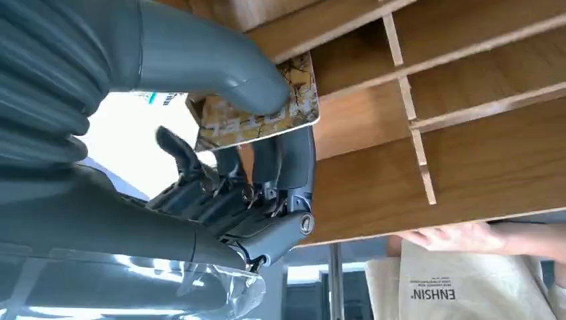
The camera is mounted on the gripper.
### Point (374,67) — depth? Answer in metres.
0.131 metres

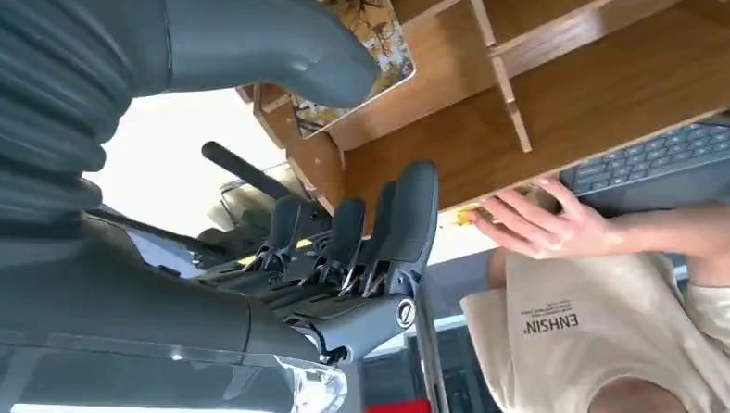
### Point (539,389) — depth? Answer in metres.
0.651 metres

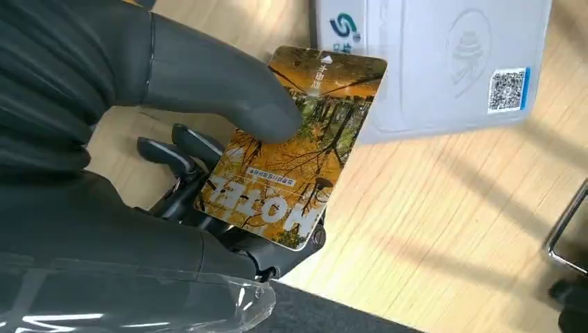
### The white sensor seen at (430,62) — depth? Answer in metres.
0.154 metres

